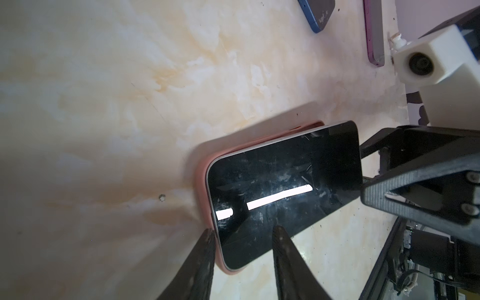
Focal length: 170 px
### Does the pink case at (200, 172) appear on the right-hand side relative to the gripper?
No.

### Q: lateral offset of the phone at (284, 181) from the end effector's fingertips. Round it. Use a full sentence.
Seen from the wrist camera, the phone at (284, 181) is offset from the fingertips by 3 cm to the right.

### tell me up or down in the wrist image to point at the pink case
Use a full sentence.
The gripper, to aim squarely at the pink case, must move in the image up.

